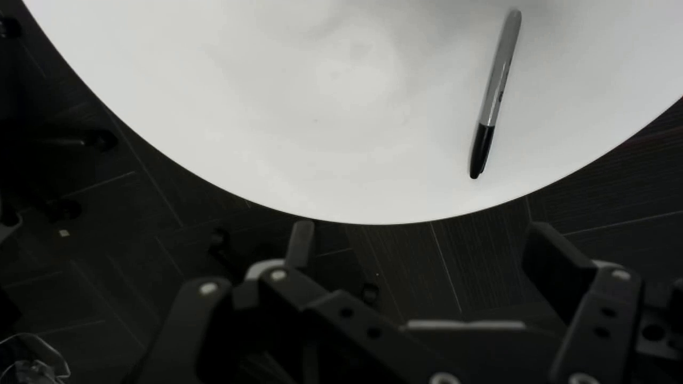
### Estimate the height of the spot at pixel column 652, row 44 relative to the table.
0.0 cm

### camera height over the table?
33.1 cm

